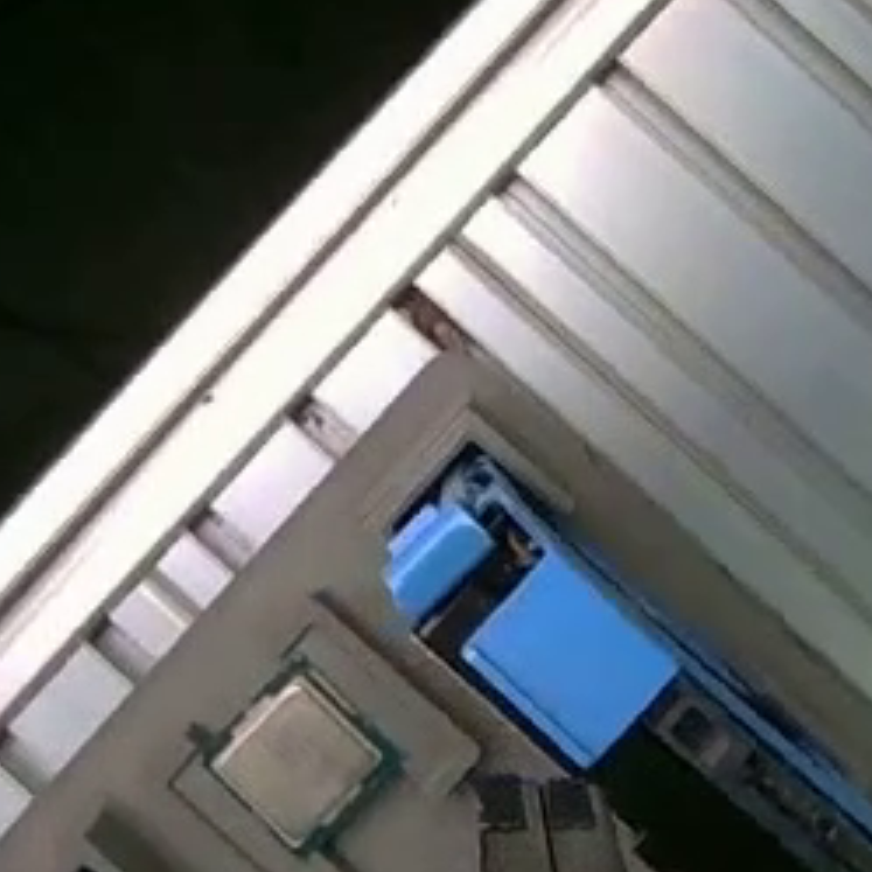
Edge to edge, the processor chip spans 1.4 inches.
